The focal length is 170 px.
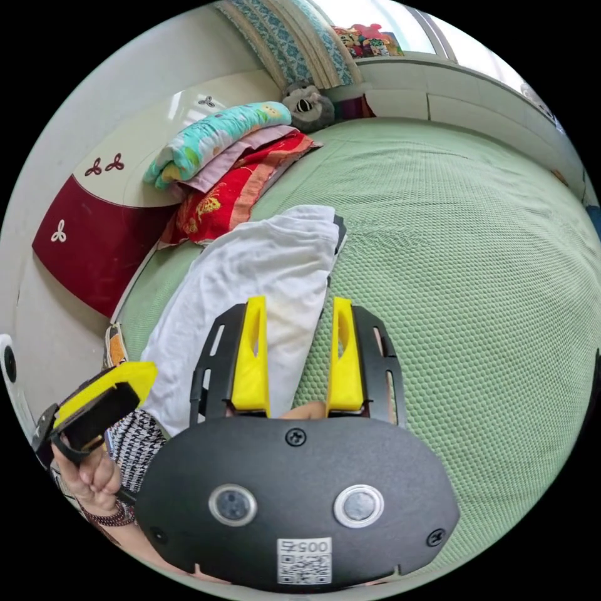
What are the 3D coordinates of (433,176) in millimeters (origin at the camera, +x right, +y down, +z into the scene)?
(295, -287, 264)

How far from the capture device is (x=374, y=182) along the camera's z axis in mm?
316

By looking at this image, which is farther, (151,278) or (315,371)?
(151,278)

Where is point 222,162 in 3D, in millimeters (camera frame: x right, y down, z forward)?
(-248, -441, 406)

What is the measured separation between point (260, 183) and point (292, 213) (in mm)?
328

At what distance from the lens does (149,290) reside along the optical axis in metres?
0.48

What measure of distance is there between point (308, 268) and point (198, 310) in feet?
0.57

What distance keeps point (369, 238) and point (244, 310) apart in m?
0.22

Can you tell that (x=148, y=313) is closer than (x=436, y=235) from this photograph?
No

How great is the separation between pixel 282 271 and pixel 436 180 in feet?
1.29

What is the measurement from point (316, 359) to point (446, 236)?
0.25 m

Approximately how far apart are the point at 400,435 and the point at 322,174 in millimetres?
546

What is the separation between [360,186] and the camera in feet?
1.07

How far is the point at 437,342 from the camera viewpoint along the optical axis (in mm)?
147

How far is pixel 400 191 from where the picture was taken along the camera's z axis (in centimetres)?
27.0

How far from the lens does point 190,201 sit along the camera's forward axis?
1.471 feet

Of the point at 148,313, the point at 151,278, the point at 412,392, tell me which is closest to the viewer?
the point at 412,392

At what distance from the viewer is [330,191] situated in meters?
0.35

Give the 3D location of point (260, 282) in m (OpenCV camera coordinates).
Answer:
(-0.053, -0.028, 0.217)

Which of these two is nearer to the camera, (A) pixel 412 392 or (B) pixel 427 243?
(A) pixel 412 392

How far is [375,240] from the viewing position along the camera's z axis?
0.23 meters

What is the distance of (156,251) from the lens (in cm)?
56.7

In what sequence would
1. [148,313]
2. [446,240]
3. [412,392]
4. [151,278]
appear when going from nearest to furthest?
1. [412,392]
2. [446,240]
3. [148,313]
4. [151,278]
